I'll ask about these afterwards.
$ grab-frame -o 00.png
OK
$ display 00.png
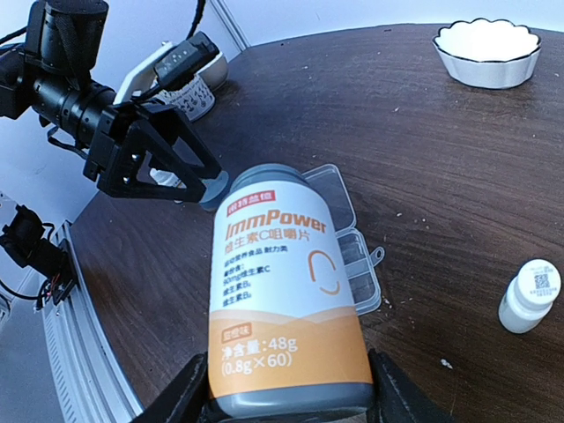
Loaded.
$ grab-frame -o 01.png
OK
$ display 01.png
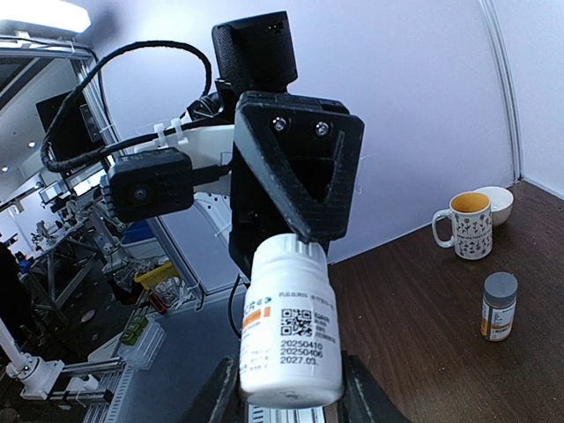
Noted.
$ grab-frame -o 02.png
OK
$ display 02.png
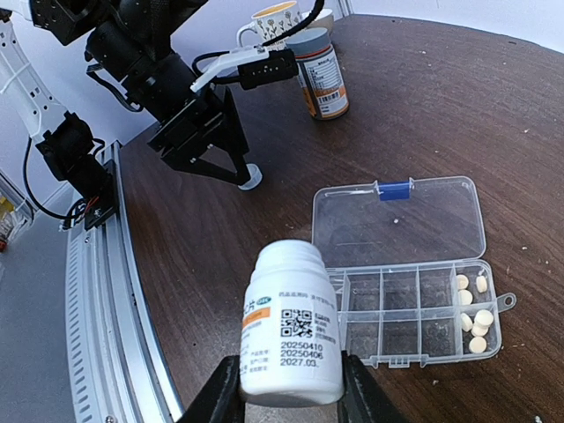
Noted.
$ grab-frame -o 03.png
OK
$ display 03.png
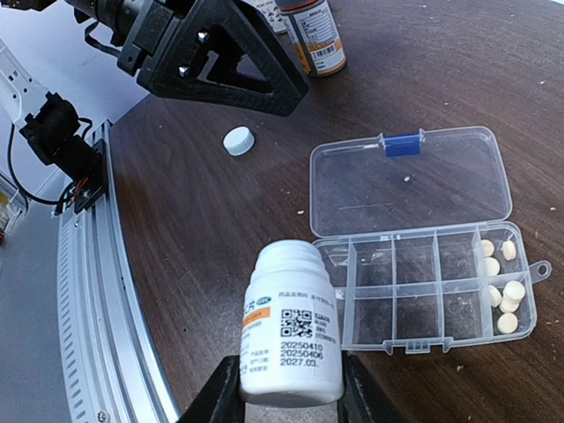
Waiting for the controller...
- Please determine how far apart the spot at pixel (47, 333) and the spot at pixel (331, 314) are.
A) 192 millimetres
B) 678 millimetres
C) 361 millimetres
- C
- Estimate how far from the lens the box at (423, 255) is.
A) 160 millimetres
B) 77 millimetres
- A
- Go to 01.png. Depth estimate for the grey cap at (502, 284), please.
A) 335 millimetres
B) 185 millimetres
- A
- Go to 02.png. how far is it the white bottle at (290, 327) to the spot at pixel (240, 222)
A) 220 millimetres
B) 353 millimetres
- A
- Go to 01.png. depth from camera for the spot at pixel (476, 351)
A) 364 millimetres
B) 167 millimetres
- A
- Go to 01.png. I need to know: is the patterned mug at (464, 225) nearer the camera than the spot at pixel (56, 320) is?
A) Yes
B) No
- A
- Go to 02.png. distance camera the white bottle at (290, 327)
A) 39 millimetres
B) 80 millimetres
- B
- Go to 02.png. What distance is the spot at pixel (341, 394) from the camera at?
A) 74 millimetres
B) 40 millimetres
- A
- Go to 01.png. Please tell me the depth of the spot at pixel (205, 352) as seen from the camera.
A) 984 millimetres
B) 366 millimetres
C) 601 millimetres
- C
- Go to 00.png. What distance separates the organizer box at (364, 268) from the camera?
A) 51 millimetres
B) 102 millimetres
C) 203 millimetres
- C
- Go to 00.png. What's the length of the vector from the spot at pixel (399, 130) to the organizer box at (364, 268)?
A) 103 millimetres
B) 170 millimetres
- B
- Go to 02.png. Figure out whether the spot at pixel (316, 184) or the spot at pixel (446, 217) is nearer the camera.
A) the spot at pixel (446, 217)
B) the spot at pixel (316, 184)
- A
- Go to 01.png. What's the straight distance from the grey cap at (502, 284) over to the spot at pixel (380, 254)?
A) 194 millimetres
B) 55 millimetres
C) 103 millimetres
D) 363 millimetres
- D
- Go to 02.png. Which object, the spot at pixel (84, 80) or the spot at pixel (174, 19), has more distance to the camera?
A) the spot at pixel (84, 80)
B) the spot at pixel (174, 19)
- A
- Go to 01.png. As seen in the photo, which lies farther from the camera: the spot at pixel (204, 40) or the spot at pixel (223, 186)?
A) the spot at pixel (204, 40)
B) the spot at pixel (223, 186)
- A
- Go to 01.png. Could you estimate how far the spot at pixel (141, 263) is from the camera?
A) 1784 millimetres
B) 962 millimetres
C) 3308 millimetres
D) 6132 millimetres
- B
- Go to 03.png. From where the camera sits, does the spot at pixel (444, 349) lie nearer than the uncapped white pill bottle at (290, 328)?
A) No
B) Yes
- A
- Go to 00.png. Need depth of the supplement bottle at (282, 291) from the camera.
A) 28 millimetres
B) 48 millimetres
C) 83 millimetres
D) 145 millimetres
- C
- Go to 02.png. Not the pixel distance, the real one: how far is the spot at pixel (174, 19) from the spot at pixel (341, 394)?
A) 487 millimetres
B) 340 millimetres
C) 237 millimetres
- C
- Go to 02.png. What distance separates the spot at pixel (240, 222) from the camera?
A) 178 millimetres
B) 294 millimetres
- B
